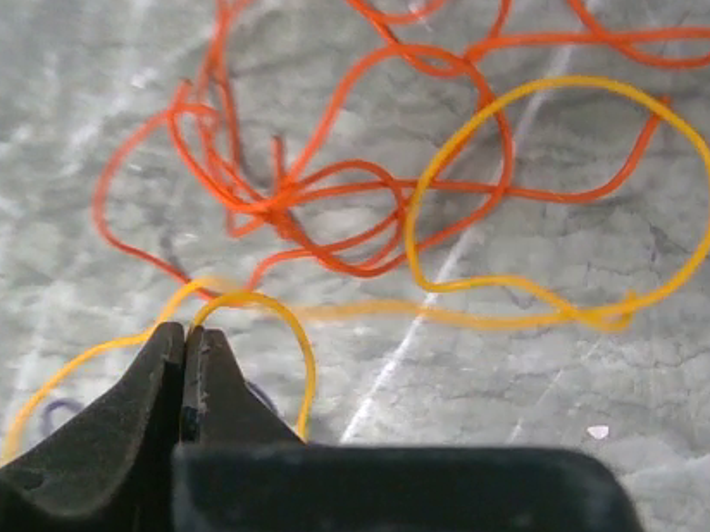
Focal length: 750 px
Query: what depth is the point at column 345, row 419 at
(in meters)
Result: 0.208 m
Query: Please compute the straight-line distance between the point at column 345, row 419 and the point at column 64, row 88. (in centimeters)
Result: 12.6 cm
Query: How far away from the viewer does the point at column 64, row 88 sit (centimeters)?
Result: 21.0 cm
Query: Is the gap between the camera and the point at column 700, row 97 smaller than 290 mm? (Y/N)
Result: Y
